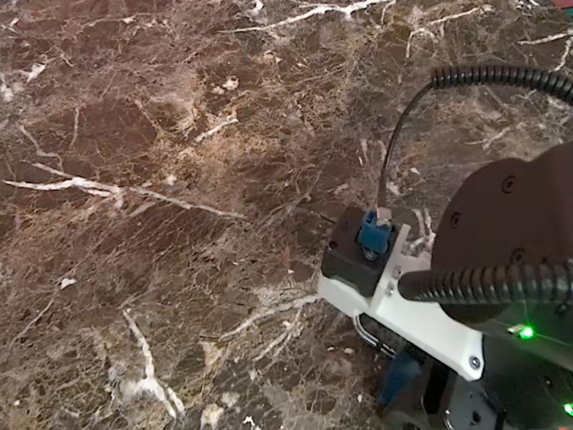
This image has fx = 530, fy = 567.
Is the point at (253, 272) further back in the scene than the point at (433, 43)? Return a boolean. false
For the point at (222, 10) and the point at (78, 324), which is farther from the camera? the point at (222, 10)
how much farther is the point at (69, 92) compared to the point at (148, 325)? about 2.7 inches
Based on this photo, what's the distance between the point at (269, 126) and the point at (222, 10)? about 5.4 inches
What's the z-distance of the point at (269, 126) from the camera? about 17.6 inches
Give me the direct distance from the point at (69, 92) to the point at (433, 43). about 14.4 inches
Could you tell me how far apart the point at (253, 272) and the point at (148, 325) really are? about 3.1 inches
